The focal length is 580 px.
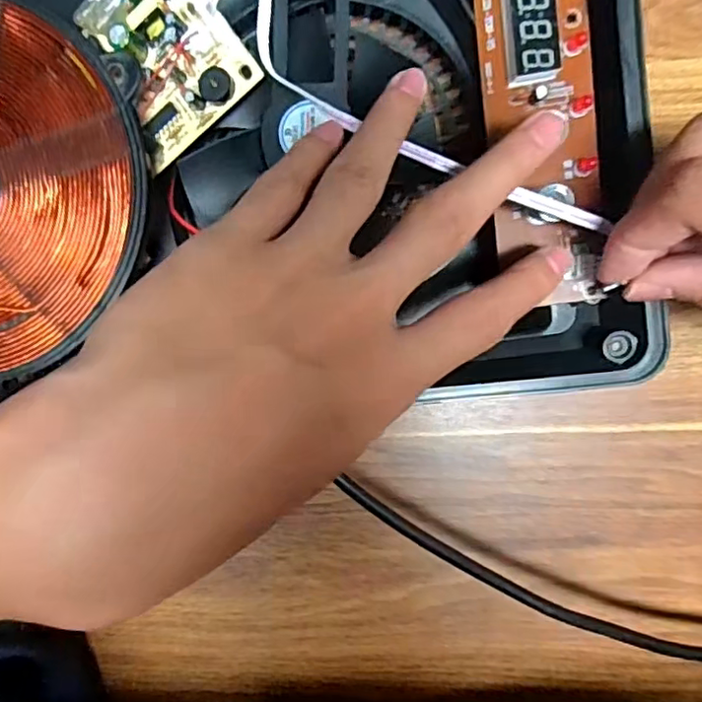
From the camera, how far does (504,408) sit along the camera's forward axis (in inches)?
11.77

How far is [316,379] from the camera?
0.150 metres

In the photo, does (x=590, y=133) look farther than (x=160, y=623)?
No

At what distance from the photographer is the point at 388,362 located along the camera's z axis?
17.0 centimetres

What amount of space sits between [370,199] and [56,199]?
129mm

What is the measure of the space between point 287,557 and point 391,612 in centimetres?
6.0

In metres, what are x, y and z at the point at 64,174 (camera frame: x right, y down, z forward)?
(-0.115, -0.071, 0.218)

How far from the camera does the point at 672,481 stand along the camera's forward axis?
30.8cm

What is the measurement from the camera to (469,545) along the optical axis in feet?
1.004

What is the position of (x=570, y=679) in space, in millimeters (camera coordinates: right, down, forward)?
(107, 167, 315)

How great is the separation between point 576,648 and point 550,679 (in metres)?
0.021

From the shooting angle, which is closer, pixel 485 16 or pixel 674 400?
pixel 485 16

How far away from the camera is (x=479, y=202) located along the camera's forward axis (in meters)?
0.193

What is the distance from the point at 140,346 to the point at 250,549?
0.198m

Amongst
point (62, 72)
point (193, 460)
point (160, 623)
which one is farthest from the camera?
point (160, 623)

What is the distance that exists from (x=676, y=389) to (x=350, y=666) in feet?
0.697

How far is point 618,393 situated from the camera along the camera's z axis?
302mm

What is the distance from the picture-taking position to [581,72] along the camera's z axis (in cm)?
23.8

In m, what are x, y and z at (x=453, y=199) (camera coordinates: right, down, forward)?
(0.030, -0.047, 0.190)

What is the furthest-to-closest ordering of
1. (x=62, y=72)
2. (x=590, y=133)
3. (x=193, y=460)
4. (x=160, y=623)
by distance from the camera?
(x=160, y=623) > (x=590, y=133) > (x=62, y=72) > (x=193, y=460)

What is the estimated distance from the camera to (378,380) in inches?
6.44

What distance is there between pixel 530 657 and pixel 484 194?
0.791 feet
